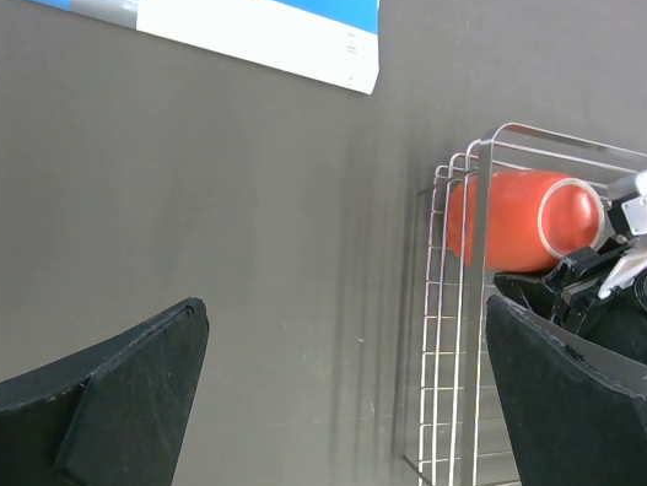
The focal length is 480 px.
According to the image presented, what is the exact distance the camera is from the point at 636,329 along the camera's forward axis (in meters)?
0.271

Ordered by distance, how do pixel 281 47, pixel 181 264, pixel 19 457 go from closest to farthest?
pixel 19 457, pixel 181 264, pixel 281 47

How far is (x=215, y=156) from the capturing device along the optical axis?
365mm

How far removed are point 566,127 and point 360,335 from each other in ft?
1.063

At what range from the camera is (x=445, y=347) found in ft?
1.417

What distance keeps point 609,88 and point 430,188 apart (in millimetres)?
282

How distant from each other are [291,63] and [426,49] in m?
0.139

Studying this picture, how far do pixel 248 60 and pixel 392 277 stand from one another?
0.697 ft

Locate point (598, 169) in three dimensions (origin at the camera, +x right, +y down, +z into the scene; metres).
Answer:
(0.306, -0.081, 0.519)

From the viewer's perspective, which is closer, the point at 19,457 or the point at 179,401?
the point at 19,457

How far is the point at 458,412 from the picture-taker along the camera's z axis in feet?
1.427

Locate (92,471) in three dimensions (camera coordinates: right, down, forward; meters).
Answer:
(-0.041, 0.041, 0.085)

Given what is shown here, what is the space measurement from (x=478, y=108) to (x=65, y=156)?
0.357 m

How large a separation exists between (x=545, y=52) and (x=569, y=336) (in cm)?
48.7

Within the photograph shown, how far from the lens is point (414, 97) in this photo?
1.421 ft

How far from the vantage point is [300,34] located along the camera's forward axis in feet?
1.260

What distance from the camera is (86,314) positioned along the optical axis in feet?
1.074

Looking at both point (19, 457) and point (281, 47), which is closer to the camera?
point (19, 457)

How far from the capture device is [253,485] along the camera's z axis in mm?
362

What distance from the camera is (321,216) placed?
393 mm

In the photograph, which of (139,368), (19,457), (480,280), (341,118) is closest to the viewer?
(19,457)

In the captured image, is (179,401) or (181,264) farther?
(181,264)

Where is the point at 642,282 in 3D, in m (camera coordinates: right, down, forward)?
(0.186, 0.023, 0.270)
